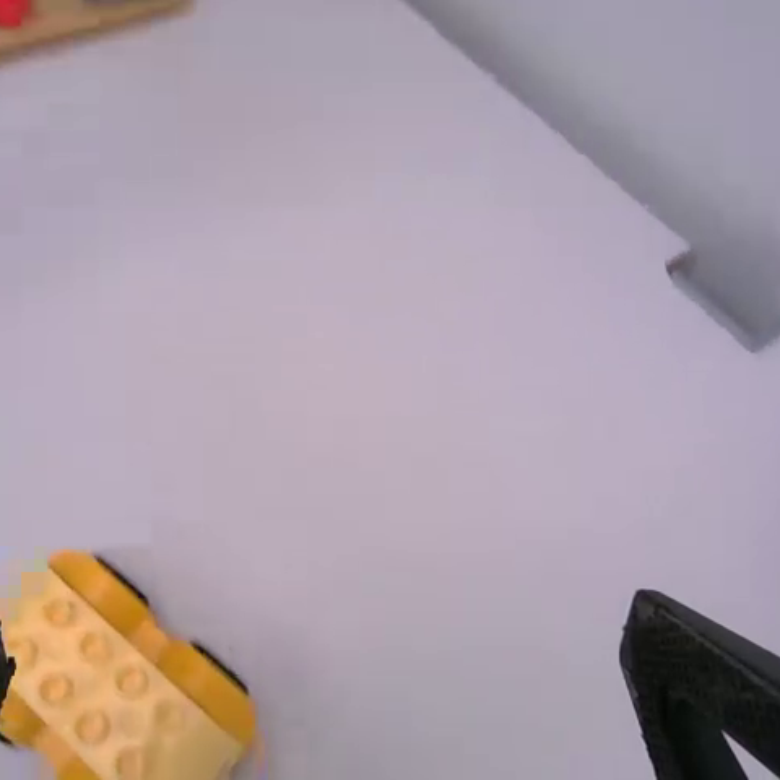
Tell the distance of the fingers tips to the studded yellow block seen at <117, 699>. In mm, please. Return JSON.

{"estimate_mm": 125}

